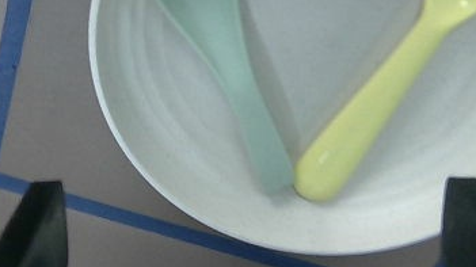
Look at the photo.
1. How far are you from the pale green-grey spoon seen at (x=213, y=31)? Measure from the fingertips.
about 11.3 cm
2. Which way should I jog the tool to line it up with the pale-yellow fork seen at (x=422, y=57), left or right?
right
3. Distance of the pale-yellow fork seen at (x=422, y=57) from the lens?
about 26.4 cm
